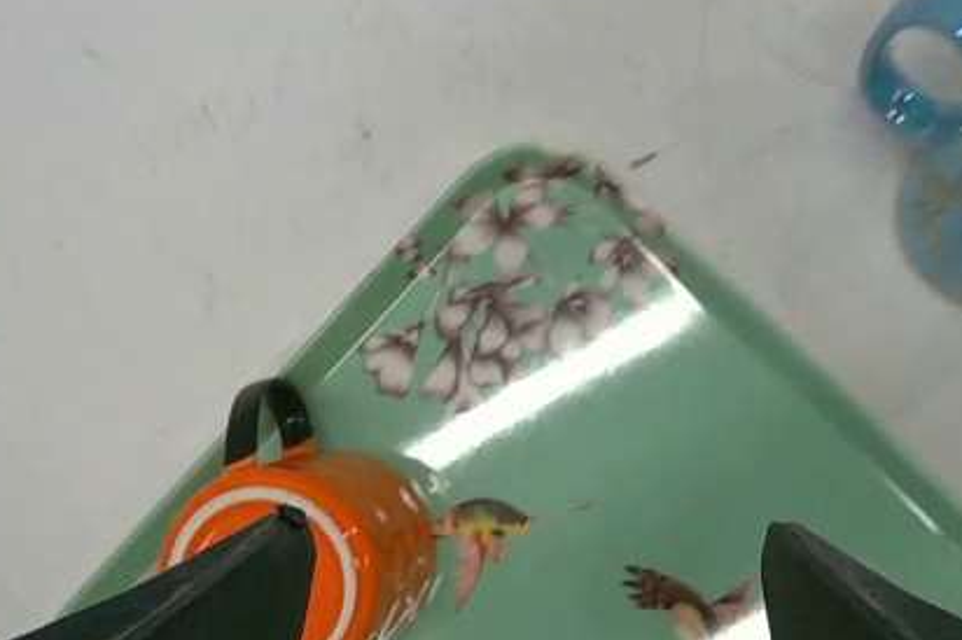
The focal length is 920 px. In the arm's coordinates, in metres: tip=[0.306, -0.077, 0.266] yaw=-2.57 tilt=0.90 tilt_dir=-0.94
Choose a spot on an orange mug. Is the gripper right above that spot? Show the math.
Orange mug: pixel (372, 529)
Spot straight below the gripper: (601, 480)
Offset right in the image ≈ -0.078 m
Offset up in the image ≈ -0.015 m
Image right, in the arm's axes = (cos(yaw), sin(yaw)) = (cos(-2.57), sin(-2.57)) = (-0.841, -0.541)
Image up, in the arm's axes = (-sin(yaw), cos(yaw)) = (0.541, -0.841)
Move = offset right × image right + offset up × image up = -0.078 × (-0.841, -0.541) + (-0.015) × (0.541, -0.841) = (0.057, 0.055) m
New position = tip + move = (0.306, -0.077) + (0.057, 0.055) = (0.363, -0.022) m
Length of the move = √(0.057² + 0.055²) = 0.079 m
Lined up (within 0.02 m)? 0.079 ≥ 0.02, so no
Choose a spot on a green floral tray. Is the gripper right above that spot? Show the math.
Green floral tray: pixel (755, 447)
Spot straight below the gripper: (601, 480)
Offset right in the image ≈ 0.065 m
Offset up in the image ≈ 0.015 m
Image right, in the arm's axes = (cos(yaw), sin(yaw)) = (cos(-2.57), sin(-2.57)) = (-0.841, -0.541)
Image up, in the arm's axes = (-sin(yaw), cos(yaw)) = (0.541, -0.841)
Move = offset right × image right + offset up × image up = 0.065 × (-0.841, -0.541) + 0.015 × (0.541, -0.841) = (-0.047, -0.048) m
New position = tip + move = (0.306, -0.077) + (-0.047, -0.048) = (0.259, -0.125) m
Length of the move = √((-0.047)² + (-0.048)²) = 0.067 m
Lined up (within 0.02 m)? 0.067 ≥ 0.02, so no
